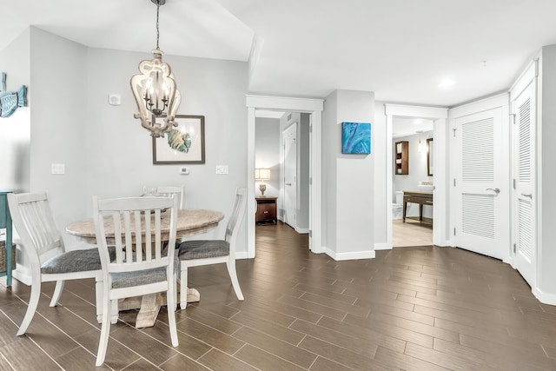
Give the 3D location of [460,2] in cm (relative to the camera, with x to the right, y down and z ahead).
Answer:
(113, -114, 176)

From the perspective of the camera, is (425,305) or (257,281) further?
(257,281)

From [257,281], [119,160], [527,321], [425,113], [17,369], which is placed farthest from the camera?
[425,113]

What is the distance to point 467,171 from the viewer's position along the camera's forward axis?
399cm

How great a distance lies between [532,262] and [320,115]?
278 centimetres

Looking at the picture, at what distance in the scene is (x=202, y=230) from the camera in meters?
2.10

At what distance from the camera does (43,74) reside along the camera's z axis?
287 cm

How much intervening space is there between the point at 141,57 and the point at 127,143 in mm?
1033

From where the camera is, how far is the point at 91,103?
3.21 meters

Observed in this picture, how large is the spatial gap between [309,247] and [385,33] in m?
2.86

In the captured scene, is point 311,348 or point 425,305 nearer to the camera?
point 311,348

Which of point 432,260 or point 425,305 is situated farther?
point 432,260

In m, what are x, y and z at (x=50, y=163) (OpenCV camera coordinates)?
(-2.35, -0.22, 2.92)

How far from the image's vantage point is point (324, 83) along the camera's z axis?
3303 mm

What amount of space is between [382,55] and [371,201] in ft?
5.89

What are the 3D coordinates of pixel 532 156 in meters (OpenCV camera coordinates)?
(2.32, -0.26, 2.58)

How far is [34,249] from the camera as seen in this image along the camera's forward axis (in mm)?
1800

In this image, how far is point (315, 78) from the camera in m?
3.12

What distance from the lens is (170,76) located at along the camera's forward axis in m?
2.35

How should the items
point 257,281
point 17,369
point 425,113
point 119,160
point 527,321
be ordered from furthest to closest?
point 425,113 > point 119,160 > point 257,281 > point 527,321 > point 17,369

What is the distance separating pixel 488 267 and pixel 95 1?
4.84m

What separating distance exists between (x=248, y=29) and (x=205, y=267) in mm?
2613

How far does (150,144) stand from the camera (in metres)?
3.38
